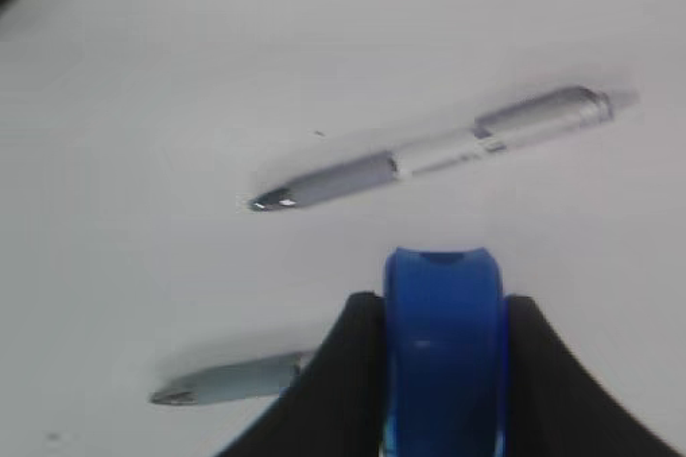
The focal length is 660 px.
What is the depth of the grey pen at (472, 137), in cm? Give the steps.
Actual size ≈ 14.6 cm
Opposite edges: (250, 203), (629, 91)
Apparent size = √((629 - 250)² + (203 - 91)²) = 395 px
Distance = focal length × actual size / apparent size = 660 × 14.6 / 395 = 24.4 cm
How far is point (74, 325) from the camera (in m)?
0.243
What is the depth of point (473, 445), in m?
0.099
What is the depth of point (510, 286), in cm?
25.3
